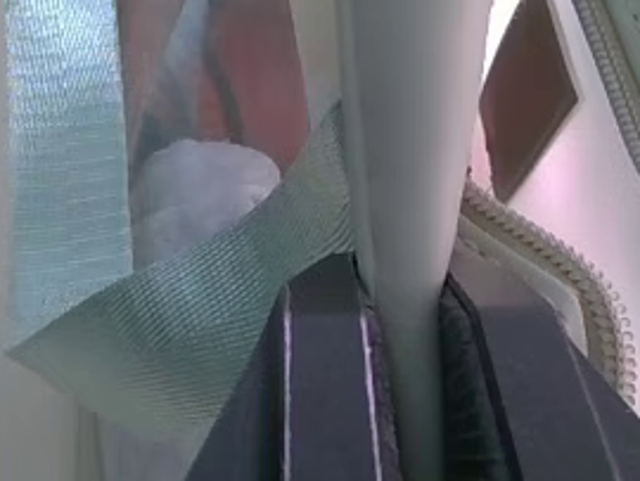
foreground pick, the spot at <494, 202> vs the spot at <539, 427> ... The spot at <539, 427>
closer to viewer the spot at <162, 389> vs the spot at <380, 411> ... The spot at <380, 411>
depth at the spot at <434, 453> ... 0.077 m
